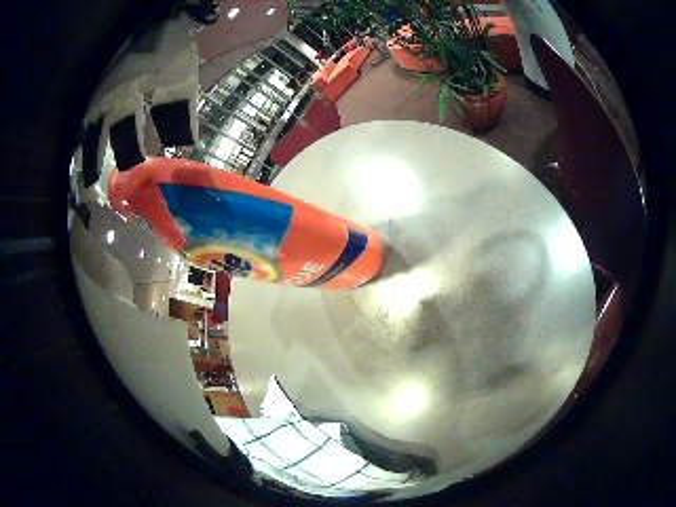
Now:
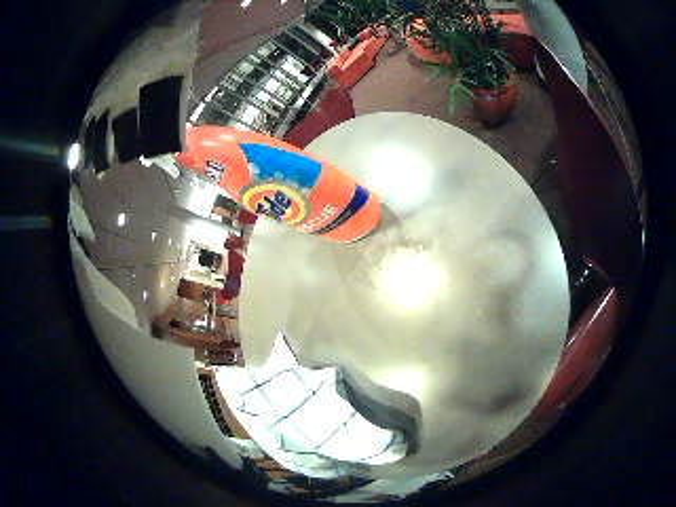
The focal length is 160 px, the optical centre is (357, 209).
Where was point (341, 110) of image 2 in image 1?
[326, 123]
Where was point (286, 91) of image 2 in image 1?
[272, 105]
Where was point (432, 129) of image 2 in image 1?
[440, 140]
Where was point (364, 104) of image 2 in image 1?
[350, 115]
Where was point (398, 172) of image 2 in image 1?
[401, 197]
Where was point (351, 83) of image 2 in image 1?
[336, 95]
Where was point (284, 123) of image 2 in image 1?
[271, 136]
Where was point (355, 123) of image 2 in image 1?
[340, 137]
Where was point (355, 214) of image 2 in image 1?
[350, 266]
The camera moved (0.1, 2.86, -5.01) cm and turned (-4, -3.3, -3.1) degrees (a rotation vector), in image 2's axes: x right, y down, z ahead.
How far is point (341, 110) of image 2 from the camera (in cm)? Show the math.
In image 1: (326, 123)
Lens distortion: too large to triangulate
Estimated depth ≈ 65.4 cm
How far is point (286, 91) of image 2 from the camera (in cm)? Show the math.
In image 1: (272, 105)
Lens distortion: too large to triangulate
Estimated depth ≈ 347.1 cm
